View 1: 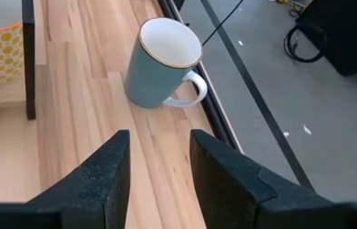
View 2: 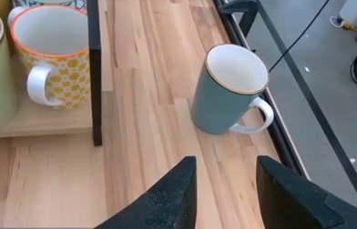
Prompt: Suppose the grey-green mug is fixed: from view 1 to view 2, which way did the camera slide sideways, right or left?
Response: left

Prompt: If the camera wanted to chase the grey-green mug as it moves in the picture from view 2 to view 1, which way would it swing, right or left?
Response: left

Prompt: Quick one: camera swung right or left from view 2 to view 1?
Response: right

